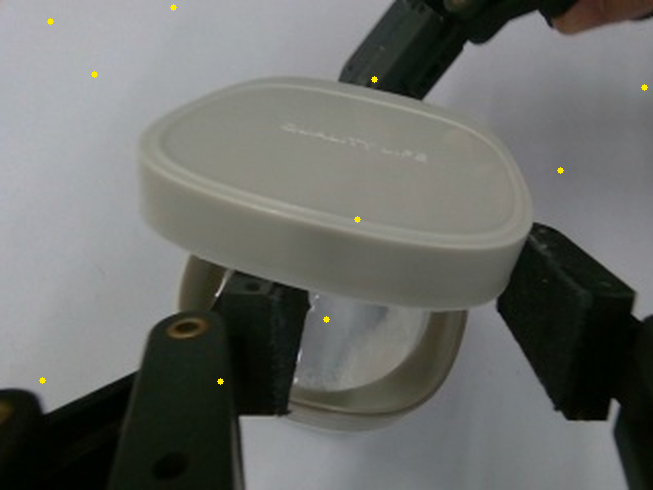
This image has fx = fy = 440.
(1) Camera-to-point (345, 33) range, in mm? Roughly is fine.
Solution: About 295 millimeters from the camera.
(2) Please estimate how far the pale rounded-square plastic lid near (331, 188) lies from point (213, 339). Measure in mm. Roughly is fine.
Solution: Just about 33 millimeters.
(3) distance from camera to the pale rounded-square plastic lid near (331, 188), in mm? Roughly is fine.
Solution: That's 82 millimeters.
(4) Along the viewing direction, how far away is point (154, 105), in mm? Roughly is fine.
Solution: Estimated at 269 millimeters.
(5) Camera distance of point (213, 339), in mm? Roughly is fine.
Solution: Point (213, 339) sits about 71 millimeters away.
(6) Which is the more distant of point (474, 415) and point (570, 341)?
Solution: It's point (474, 415).
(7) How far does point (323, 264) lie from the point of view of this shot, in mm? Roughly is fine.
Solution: That's 75 millimeters.
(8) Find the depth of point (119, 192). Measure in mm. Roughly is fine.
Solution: It's 245 millimeters away.
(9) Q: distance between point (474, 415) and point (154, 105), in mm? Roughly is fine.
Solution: The distance is about 244 millimeters.
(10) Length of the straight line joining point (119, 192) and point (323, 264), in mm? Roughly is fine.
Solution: Just about 205 millimeters.
